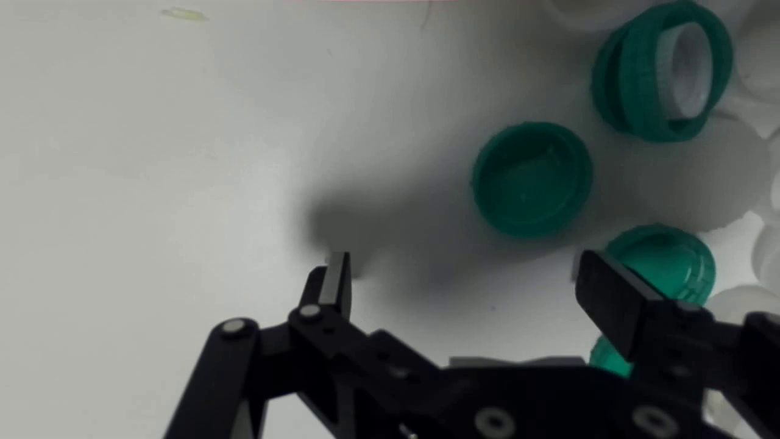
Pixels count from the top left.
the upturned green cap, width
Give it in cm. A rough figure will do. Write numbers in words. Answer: Four centimetres
